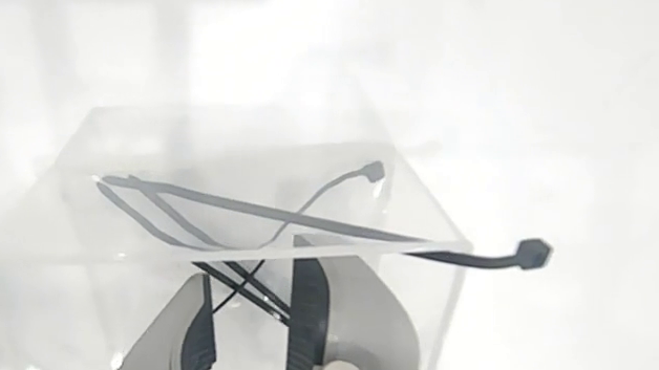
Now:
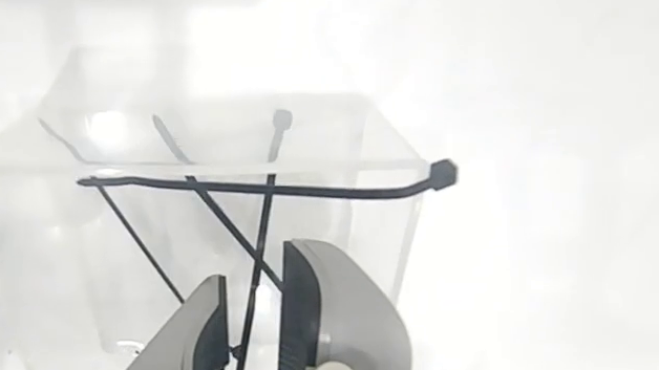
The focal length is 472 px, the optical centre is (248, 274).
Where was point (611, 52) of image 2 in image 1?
[649, 77]
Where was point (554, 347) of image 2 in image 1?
out of view
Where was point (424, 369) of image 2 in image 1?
out of view
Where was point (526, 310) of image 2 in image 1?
[544, 339]
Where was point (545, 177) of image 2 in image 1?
[571, 205]
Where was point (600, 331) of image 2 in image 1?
[621, 360]
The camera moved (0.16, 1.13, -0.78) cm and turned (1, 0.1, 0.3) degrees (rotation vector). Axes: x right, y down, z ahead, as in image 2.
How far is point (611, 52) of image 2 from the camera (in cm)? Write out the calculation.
In image 1: (649, 77)
Lens distortion: small
Without the rotation = (649, 77) rotated by (-1, -0.1, -0.3) degrees = (644, 85)
Parallax in x = 644 - 611 = 33 px
Pixels from centre = 644 - 248 = 396 px
Depth = (focal length · move right - pixels from centre · move ahead) / parallax = (472 · 0.16 - 396 · (-0.78)) / 33 = (75.52 - (-308.88)) / 33 = 384.4 / 33 = 11.6 cm
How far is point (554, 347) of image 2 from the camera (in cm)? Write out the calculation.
In image 1: out of view, so can't triangulate
Depth by eye ≈ 17.4 cm
